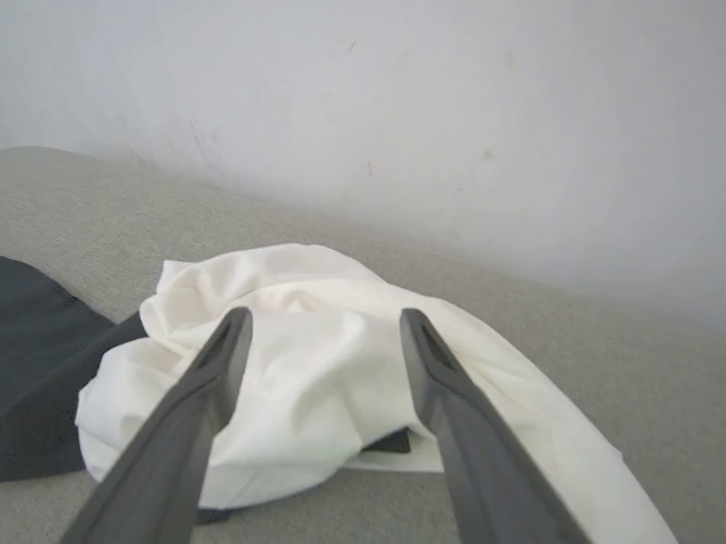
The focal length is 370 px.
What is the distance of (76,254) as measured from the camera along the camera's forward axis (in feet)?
1.00

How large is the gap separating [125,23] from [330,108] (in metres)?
0.28

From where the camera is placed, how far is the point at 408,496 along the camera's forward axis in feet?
0.65

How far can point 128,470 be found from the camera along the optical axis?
0.187 ft

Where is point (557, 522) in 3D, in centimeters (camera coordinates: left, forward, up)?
(-2.9, 5.7, -3.7)

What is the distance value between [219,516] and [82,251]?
262mm

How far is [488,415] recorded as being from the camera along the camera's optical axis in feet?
0.24

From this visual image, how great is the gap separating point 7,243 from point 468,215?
1.524 feet

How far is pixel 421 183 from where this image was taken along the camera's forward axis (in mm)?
422

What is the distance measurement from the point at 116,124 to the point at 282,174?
0.970 feet

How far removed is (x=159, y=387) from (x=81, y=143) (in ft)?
2.14

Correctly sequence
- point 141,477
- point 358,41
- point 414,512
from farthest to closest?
point 358,41 > point 414,512 > point 141,477

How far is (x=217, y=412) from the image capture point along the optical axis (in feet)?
0.25

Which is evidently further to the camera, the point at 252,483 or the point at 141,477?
the point at 252,483

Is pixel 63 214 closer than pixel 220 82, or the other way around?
pixel 63 214

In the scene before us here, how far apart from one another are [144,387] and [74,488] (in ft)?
0.26

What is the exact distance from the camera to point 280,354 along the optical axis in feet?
0.56

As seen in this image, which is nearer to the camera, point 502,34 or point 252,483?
point 252,483

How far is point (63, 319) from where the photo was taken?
0.25 metres

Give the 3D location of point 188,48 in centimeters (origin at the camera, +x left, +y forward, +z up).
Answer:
(20.0, 40.4, 25.7)

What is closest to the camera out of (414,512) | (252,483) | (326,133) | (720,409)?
(252,483)

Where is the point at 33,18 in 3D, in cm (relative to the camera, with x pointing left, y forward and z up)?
(45.1, 44.7, 35.0)

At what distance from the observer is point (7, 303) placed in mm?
251
